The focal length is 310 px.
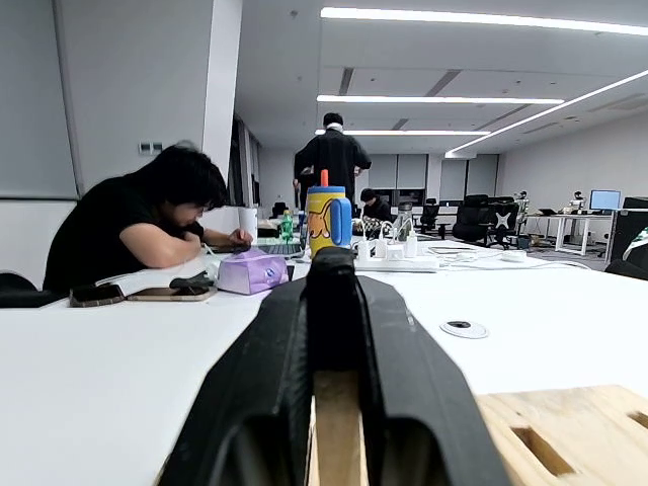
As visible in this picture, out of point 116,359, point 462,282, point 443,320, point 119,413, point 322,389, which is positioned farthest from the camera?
point 462,282

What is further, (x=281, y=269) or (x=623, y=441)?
(x=281, y=269)

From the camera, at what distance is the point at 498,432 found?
16.4 centimetres

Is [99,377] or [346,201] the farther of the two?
[346,201]

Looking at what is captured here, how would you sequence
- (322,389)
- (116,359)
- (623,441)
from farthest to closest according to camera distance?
1. (116,359)
2. (623,441)
3. (322,389)

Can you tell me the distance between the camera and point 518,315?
0.394 m

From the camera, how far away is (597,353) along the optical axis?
297mm

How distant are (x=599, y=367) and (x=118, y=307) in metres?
0.568

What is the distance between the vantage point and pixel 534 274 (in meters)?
0.619

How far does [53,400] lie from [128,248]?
683 millimetres

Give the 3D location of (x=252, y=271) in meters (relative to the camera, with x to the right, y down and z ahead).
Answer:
(-0.134, 0.012, 0.523)

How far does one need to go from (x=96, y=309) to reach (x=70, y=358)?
0.532 ft

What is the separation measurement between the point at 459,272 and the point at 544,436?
0.514 m

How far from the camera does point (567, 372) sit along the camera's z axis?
266 mm

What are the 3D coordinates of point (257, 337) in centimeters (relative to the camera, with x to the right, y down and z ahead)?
(-1.6, 1.6, 6.7)

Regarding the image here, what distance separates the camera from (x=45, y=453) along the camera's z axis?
0.181 meters

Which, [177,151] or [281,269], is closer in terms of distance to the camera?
[281,269]

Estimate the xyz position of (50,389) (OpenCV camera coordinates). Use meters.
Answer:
(-0.225, 0.100, 0.244)

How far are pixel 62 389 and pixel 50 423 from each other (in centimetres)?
4.7

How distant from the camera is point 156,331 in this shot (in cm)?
35.7

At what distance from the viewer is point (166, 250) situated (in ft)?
2.687

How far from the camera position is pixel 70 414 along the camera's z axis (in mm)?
215

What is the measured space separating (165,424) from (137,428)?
17 mm
